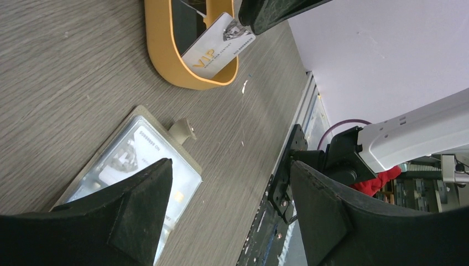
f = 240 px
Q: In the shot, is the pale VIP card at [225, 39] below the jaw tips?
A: no
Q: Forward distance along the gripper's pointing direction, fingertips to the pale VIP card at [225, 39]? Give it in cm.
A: 13.4cm
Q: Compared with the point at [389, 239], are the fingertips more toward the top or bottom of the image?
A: top
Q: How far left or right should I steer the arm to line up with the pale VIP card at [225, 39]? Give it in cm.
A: 0.6cm left
